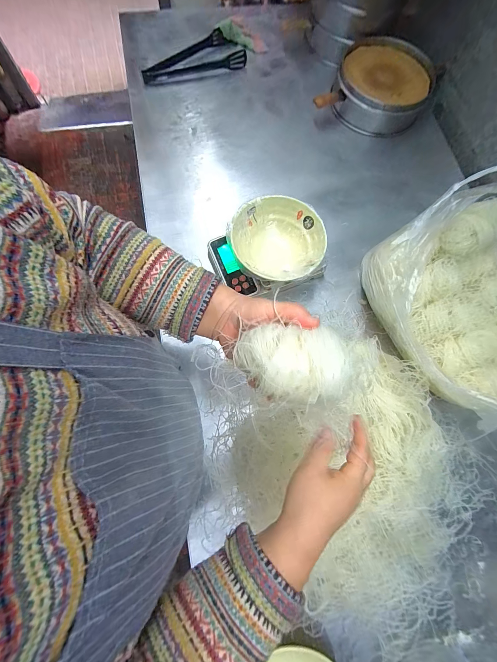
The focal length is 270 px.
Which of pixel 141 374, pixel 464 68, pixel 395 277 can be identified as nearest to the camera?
pixel 141 374

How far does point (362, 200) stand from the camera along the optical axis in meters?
0.65

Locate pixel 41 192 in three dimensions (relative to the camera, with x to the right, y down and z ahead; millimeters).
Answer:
(-170, -114, 221)

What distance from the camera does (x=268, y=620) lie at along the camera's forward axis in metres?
0.22

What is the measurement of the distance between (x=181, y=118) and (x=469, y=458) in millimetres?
984

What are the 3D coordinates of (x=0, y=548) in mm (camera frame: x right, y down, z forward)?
(-115, 101, 125)

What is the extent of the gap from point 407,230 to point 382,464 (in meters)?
0.39

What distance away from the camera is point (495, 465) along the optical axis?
0.49 meters

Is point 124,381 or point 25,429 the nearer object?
point 25,429

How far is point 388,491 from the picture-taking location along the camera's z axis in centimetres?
41.7

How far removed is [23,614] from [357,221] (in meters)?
0.73

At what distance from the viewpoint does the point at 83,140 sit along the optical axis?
1571 millimetres

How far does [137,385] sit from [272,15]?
3.546 ft

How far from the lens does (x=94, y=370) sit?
0.629 feet

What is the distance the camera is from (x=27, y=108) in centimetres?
158.4

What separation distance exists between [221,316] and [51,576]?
0.23 metres

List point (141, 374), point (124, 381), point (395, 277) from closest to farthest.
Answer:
1. point (124, 381)
2. point (141, 374)
3. point (395, 277)

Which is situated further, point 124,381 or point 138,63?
point 138,63

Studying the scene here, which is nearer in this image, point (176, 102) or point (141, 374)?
point (141, 374)

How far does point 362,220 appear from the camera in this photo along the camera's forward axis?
635 mm

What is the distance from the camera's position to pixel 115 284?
283 mm

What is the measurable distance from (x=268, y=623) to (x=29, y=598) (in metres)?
0.19

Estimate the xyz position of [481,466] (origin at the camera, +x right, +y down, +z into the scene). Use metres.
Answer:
(0.427, 0.250, 0.494)
